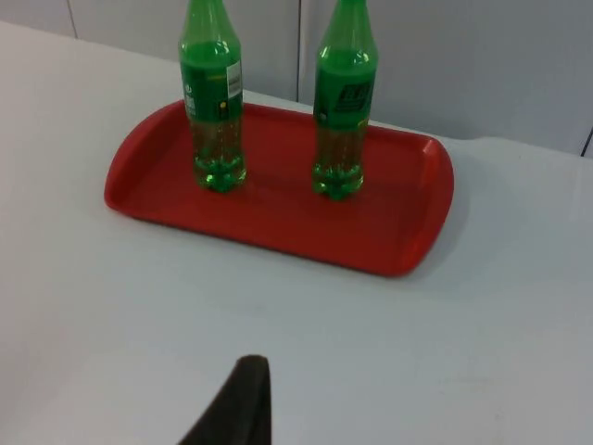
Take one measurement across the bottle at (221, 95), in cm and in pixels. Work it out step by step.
Real size ≈ 5.8 cm
Opposite edges: (184, 97), (242, 94)
Size in the image = √((242 - 184)² + (97 - 94)²) = 58 px
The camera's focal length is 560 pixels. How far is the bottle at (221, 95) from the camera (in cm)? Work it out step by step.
Depth = focal length · real size / size in the image = 560 · 5.8 / 58 = 56.0 cm
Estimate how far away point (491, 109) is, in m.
0.740
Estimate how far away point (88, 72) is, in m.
0.862
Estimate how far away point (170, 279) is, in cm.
55.7
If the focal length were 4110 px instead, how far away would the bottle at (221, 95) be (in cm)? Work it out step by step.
Depth = focal length · real size / size in the image = 4110 · 5.8 / 58 = 411.0 cm
